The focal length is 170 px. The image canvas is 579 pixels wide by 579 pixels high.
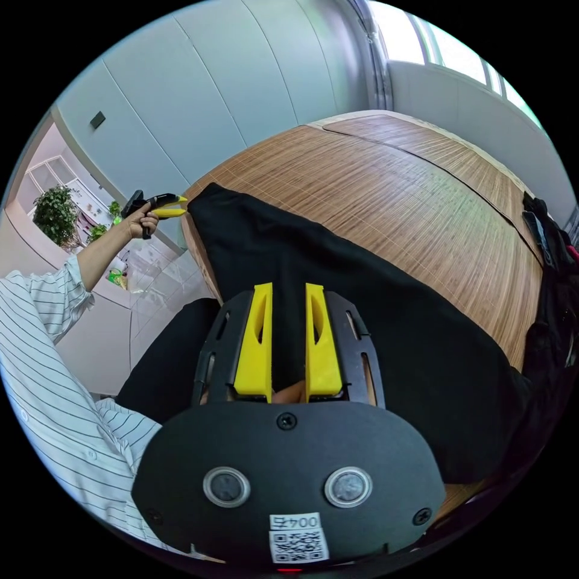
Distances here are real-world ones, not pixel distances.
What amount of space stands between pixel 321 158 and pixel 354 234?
0.38 metres

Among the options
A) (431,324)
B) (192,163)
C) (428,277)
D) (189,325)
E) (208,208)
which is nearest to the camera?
(431,324)

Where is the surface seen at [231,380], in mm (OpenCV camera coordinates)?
(-24, 36, 61)

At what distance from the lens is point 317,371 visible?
6.6 cm

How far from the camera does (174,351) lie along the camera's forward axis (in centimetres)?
27.0

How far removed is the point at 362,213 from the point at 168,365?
507mm

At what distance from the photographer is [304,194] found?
39.4 centimetres

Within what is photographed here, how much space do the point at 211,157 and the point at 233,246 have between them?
1266 millimetres

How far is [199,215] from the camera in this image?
1.350ft

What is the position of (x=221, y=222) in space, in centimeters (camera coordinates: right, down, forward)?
(-16.9, -17.5, 37.2)

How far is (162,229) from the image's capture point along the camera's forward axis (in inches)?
43.73

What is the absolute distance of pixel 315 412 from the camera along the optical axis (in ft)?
0.15

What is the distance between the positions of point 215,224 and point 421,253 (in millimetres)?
464

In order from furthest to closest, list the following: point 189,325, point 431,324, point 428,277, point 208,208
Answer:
point 208,208
point 189,325
point 428,277
point 431,324

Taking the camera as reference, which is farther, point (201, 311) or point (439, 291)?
point (201, 311)

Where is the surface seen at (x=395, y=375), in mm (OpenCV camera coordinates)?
(134, 103, 172)

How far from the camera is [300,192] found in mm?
402

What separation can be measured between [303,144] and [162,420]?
99.1cm

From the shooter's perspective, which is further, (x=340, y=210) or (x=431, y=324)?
(x=340, y=210)

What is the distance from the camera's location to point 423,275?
24.1cm

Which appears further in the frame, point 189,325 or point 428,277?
point 189,325

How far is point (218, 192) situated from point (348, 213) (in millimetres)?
416

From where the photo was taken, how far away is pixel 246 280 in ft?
0.91
